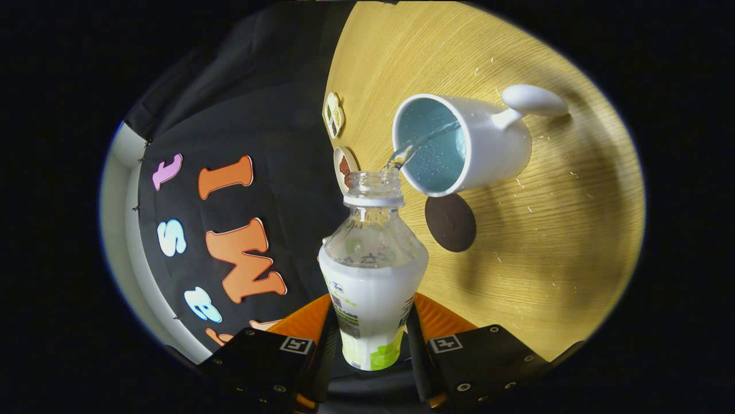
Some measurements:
- Could you estimate how far the dark round coaster at <451, 222> is from the camera?
a. 26 cm b. 11 cm c. 17 cm
- a
- How far do you reckon the dark round coaster at <451, 222> is from the bottle at <372, 287>?
a. 11 cm b. 43 cm c. 21 cm d. 5 cm
- c
- Estimate the distance between the camera and the bottle at <372, 287>.
a. 8 cm b. 16 cm
- a
- What's the range from the camera to the spot at pixel <270, 271>?
a. 60 cm b. 39 cm
- a
